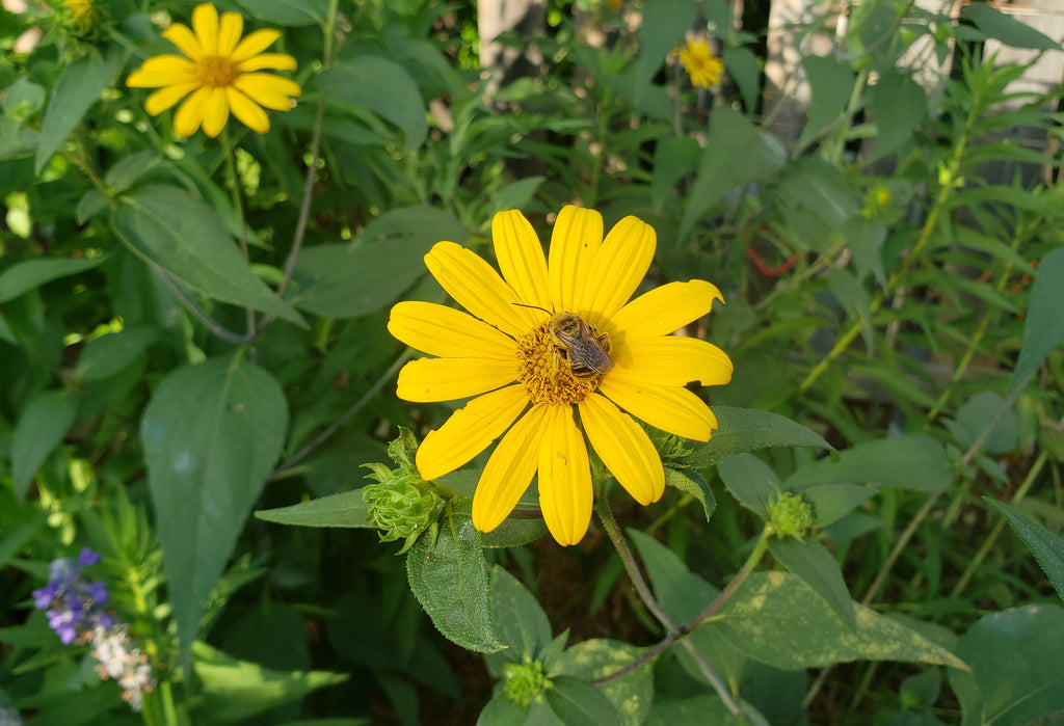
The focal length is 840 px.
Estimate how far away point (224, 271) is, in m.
0.232
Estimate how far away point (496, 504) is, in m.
0.144
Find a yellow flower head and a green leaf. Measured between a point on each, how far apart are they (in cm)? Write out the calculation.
Yellow flower head: at (558, 366), depth ≈ 15.6 cm
Green leaf: at (209, 471), depth ≈ 23.6 cm
Difference in the image plane ≈ 10.0 cm
Depth difference = 23.6 - 15.6 = 8.0 cm
Distance = √(difference in the image plane² + depth difference²) = √(10.0² + 8.0²) = 12.8 cm
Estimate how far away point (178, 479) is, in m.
0.232
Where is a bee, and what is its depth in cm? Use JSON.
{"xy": [578, 345], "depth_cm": 15.4}
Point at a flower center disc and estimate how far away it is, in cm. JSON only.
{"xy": [550, 370], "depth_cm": 15.9}
